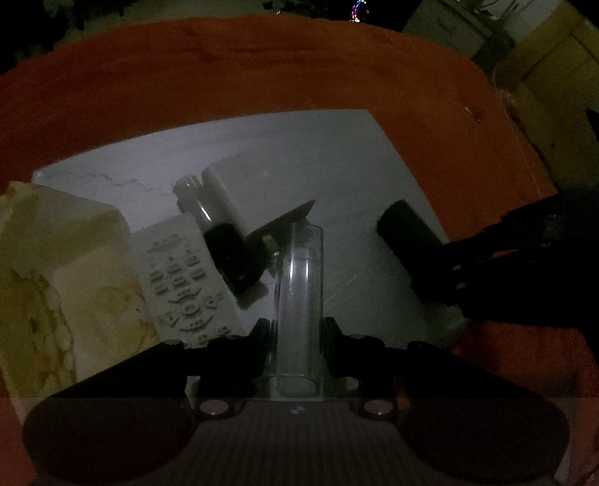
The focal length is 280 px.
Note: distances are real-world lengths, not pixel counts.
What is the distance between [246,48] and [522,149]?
0.627 metres

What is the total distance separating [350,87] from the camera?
0.335m

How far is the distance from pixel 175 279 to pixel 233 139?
12.7 cm

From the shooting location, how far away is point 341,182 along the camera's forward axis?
21.6 cm

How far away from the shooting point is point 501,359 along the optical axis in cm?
24.2

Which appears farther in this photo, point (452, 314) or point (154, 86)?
point (154, 86)

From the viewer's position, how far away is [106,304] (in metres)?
0.117

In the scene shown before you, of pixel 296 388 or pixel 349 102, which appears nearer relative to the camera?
pixel 296 388

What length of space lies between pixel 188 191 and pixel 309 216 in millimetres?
86

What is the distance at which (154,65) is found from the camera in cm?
27.4

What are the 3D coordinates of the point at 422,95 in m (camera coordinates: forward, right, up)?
(0.383, 0.221, 0.284)

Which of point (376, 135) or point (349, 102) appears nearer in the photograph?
point (376, 135)

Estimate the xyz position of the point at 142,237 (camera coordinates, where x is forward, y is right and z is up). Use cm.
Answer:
(14.8, -9.1, 1.4)

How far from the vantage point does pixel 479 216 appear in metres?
0.309

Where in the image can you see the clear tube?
(300, 295)

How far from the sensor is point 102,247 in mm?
128

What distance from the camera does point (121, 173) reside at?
6.93 inches

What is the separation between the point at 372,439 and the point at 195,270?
129 millimetres
